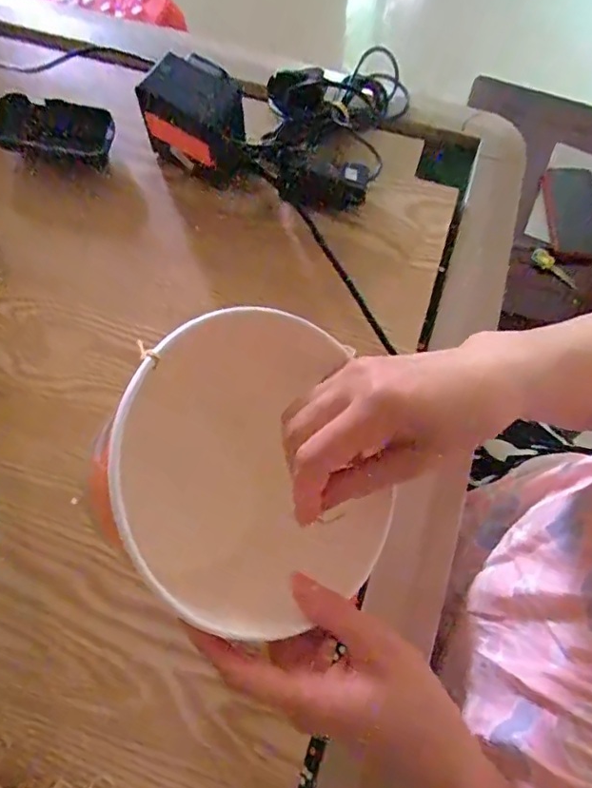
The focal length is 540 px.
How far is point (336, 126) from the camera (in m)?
0.454
